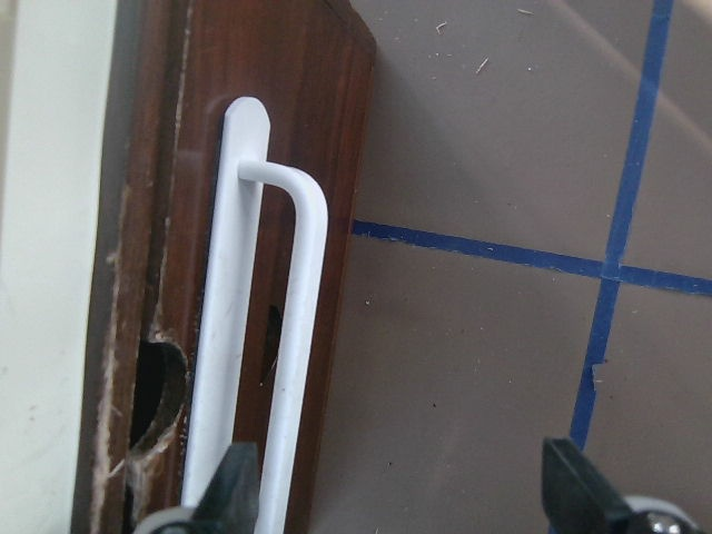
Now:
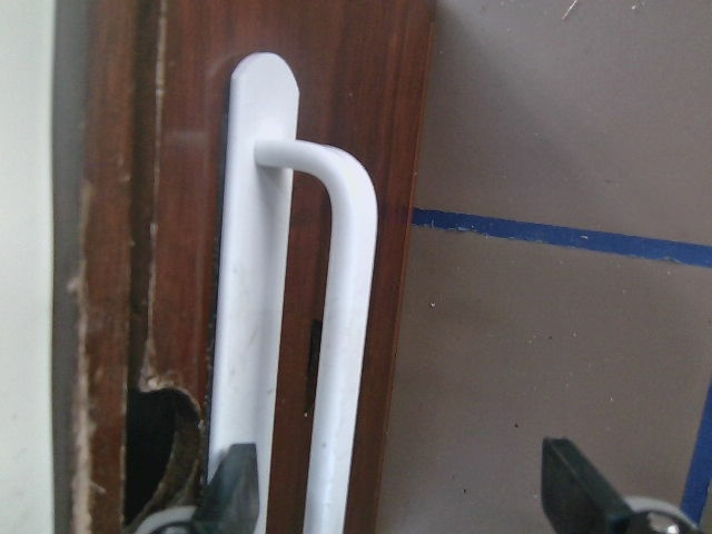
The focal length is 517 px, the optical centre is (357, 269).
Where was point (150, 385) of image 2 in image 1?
[156, 338]
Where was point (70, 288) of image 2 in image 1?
[109, 260]
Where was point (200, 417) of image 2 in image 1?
[187, 369]
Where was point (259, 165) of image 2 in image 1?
[241, 179]
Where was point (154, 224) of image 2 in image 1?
[168, 218]
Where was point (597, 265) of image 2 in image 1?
[500, 271]
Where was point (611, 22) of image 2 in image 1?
[512, 80]
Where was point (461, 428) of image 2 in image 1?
[388, 409]
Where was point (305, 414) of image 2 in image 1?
[261, 383]
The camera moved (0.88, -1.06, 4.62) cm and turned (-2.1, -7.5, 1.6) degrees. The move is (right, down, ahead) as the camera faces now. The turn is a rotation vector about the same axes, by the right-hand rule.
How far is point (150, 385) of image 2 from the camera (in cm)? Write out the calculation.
In image 1: (156, 338)
Lens distortion: small
Without the rotation = (156, 338) rotated by (2.1, 7.5, -1.6) degrees = (233, 321)
Parallax in x = 233 - 150 = 83 px
Pixels from centre = 233 - 357 = -124 px
Depth = (focal length · move right - pixels from centre · move ahead) / parallax = (517 · 0.88 - (-124) · 4.62) / 83 = (454.96 - (-572.88)) / 83 = 1027.84 / 83 = 12.4 cm
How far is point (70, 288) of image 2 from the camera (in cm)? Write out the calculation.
In image 1: (109, 260)
Lens distortion: small
Without the rotation = (109, 260) rotated by (2.1, 7.5, -1.6) degrees = (187, 248)
Parallax in x = 187 - 70 = 117 px
Pixels from centre = 187 - 357 = -170 px
Depth = (focal length · move right - pixels from centre · move ahead) / parallax = (517 · 0.88 - (-170) · 4.62) / 117 = (454.96 - (-785.4)) / 117 = 1240.36 / 117 = 10.6 cm
